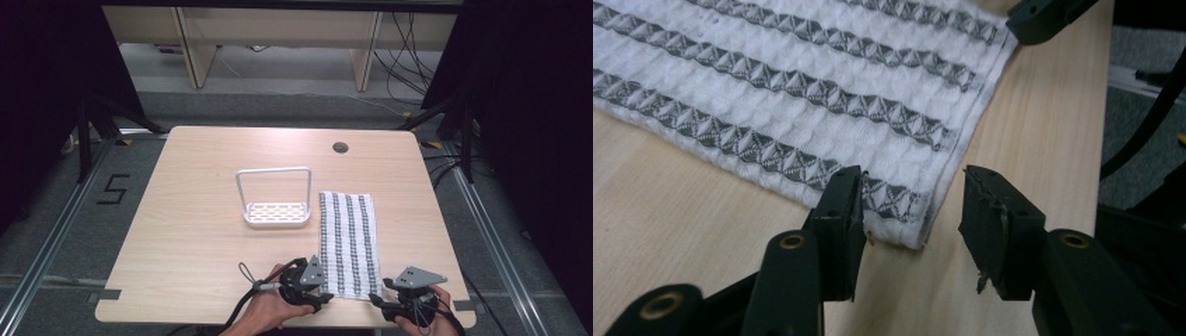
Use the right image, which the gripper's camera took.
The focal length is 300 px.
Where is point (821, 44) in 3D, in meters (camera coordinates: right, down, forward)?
(-0.033, -0.062, 0.152)

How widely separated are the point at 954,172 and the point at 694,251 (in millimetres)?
102

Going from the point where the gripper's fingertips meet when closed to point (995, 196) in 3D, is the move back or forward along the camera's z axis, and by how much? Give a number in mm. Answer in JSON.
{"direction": "back", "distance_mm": 38}

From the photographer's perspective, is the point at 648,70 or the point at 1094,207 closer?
the point at 1094,207

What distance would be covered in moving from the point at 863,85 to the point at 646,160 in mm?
97

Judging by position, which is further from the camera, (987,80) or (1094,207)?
(987,80)

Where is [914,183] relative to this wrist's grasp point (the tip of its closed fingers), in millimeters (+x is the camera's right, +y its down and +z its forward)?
(-1, -1, 6)

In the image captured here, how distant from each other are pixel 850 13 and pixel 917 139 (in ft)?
0.280

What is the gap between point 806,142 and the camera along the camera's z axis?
0.417ft

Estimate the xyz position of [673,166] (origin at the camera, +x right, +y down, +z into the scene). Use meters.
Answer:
(-0.089, -0.001, 0.125)

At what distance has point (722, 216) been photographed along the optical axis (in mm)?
115

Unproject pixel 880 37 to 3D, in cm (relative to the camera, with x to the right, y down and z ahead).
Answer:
(-0.4, -6.6, 15.4)

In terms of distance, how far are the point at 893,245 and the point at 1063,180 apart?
7.3 cm

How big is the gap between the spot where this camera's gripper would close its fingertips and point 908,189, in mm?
6

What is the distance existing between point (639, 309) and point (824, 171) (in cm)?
7.6

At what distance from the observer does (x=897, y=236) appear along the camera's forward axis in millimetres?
110

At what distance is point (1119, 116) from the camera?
35.50 inches

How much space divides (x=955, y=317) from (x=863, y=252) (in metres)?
0.037

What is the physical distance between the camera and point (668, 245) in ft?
0.361

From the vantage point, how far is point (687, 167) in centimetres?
12.4

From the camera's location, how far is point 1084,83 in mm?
142

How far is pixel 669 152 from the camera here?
12.7cm

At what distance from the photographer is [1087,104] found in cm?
13.7

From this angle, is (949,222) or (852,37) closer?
(949,222)

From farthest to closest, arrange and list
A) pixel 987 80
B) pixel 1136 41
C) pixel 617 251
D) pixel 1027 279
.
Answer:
1. pixel 1136 41
2. pixel 987 80
3. pixel 617 251
4. pixel 1027 279

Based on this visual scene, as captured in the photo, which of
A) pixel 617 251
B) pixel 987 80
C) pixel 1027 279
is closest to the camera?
pixel 1027 279

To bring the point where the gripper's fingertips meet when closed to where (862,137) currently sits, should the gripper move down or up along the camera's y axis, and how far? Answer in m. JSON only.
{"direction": "up", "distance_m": 0.019}
